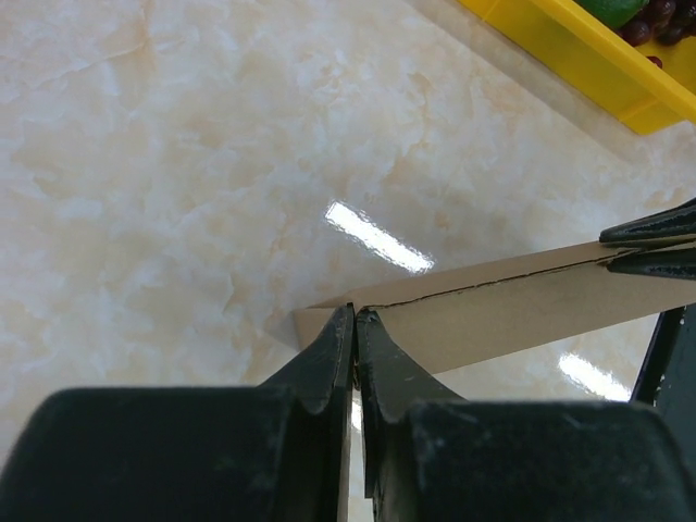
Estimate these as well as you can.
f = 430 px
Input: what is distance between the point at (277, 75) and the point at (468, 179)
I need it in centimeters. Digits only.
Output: 16.3
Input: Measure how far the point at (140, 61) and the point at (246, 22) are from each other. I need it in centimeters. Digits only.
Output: 8.0
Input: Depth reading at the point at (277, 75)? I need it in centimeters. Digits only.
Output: 30.5
